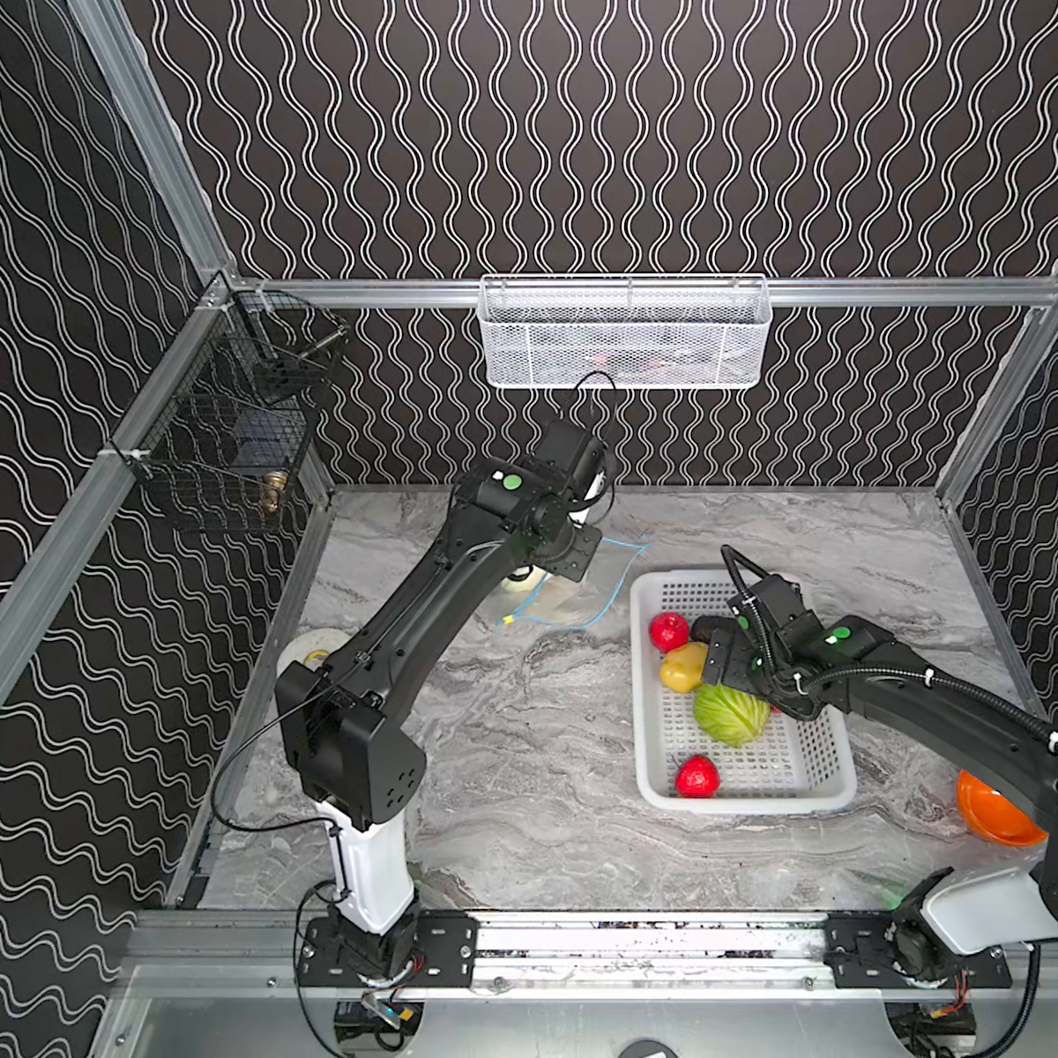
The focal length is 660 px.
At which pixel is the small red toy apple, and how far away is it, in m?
(670, 631), 0.971 m
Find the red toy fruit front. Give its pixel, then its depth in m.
(696, 777), 0.831 m
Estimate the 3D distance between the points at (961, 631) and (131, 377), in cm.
119.7
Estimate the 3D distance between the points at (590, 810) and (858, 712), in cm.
42.0
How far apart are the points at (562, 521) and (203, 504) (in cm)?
60.0
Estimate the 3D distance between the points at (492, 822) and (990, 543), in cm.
94.4
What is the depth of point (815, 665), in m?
0.60
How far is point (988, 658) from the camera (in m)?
1.01
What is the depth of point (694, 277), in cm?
96.6
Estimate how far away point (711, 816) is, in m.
0.86
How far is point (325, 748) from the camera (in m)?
0.51
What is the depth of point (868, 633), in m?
0.61
